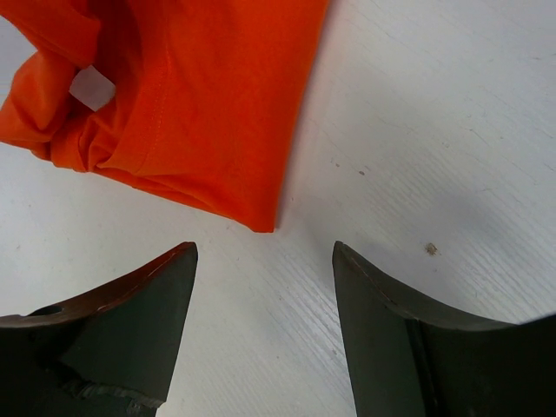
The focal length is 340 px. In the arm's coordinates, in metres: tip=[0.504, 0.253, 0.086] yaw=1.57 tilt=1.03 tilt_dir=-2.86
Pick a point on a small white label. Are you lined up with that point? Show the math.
Small white label: at (91, 87)
Where the gripper would land if lowered straight down: (311, 248)
Gap right in the picture ≈ -0.121 m
Gap up in the picture ≈ 0.099 m
Picture right, in the arm's axes = (cos(yaw), sin(yaw)) = (cos(1.57), sin(1.57)) = (0.001, 1.000)
Picture up, in the arm's axes = (-sin(yaw), cos(yaw)) = (-1.000, 0.001)
Move = gap right * picture right + gap up * picture up = -0.121 * (0.001, 1.000) + 0.099 * (-1.000, 0.001) = (-0.099, -0.121) m
Target = tip + move = (0.504, 0.253) + (-0.099, -0.121) = (0.405, 0.132) m
Length of the move = sqrt((-0.099)^2 + (-0.121)^2) = 0.156 m
Lined up (within 0.02 m)? 0.156 >= 0.02, so no
